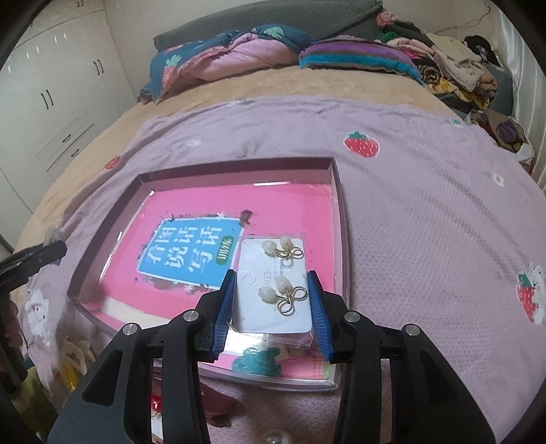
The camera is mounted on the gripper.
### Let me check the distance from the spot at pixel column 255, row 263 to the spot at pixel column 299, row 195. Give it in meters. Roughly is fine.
0.14

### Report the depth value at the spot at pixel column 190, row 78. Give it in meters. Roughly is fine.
0.93

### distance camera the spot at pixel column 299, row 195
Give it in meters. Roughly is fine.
0.24

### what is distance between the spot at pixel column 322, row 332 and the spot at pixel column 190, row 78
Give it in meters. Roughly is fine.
1.32

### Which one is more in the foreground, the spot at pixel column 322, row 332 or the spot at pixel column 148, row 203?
spot at pixel column 322, row 332

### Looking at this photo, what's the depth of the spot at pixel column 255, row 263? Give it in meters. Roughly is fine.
0.12

